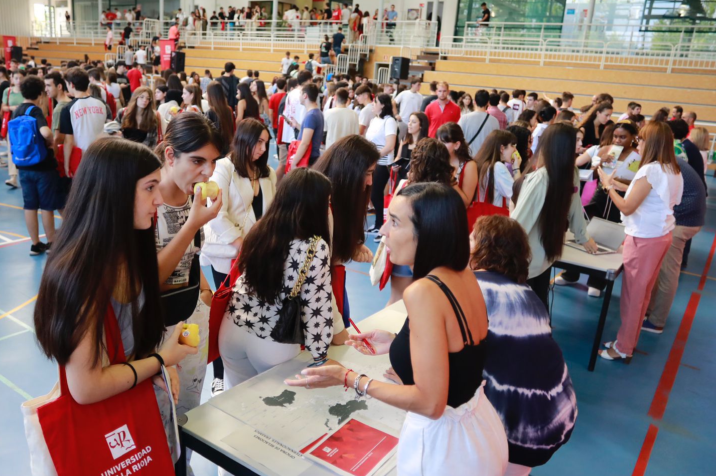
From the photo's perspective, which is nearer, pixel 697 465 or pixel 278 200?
pixel 278 200

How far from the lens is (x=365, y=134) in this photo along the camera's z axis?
24.9ft

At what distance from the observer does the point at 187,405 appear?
214 centimetres

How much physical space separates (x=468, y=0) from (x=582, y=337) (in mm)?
17704

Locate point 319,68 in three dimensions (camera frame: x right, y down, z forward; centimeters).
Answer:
(-104, -449, 1468)

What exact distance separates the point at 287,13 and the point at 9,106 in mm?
15362

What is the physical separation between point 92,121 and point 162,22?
72.7ft

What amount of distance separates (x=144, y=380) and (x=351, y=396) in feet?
2.77

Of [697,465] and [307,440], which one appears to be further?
[697,465]

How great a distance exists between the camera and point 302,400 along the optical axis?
2050 mm

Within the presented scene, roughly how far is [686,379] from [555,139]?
7.07 ft

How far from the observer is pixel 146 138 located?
5.37 meters

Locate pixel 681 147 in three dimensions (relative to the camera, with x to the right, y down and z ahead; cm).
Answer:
(324, -91, 580)

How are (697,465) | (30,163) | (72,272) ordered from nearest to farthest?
(72,272), (697,465), (30,163)

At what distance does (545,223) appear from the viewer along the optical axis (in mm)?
3679

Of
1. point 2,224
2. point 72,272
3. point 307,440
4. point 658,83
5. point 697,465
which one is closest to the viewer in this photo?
point 72,272

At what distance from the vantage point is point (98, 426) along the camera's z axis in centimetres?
147

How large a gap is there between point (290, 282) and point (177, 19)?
24478 millimetres

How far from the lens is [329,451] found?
69.8 inches

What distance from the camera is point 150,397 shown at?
1587mm

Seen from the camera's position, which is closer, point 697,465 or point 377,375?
point 377,375

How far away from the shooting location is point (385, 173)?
6.70m

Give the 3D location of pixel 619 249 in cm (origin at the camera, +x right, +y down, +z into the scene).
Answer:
(210, 10, 459)
